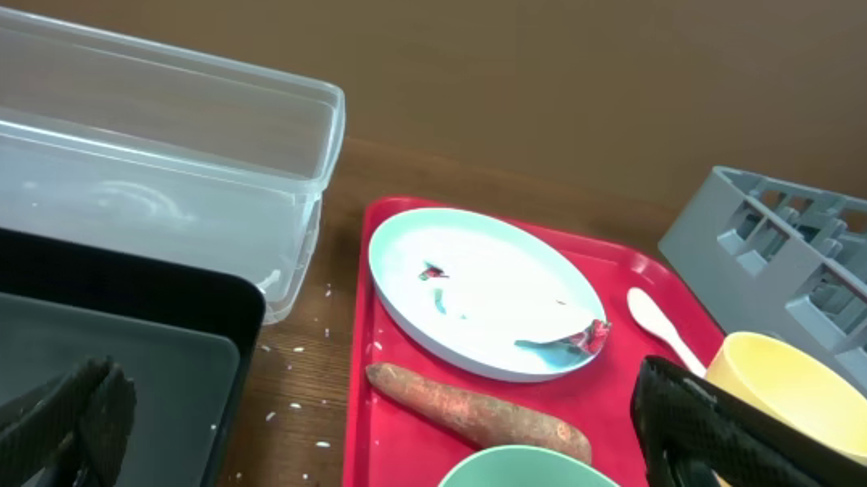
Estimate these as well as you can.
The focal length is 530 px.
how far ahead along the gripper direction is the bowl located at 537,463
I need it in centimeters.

9.2 centimeters

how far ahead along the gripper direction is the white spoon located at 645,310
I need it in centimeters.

27.6 centimeters

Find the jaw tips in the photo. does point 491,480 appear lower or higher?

lower

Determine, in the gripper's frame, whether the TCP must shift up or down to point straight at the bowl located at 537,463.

down

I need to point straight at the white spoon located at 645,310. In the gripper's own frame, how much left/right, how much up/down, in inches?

right 8.6 inches, then down 7.9 inches

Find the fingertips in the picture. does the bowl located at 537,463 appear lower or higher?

lower

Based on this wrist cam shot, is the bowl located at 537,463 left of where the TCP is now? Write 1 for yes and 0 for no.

0

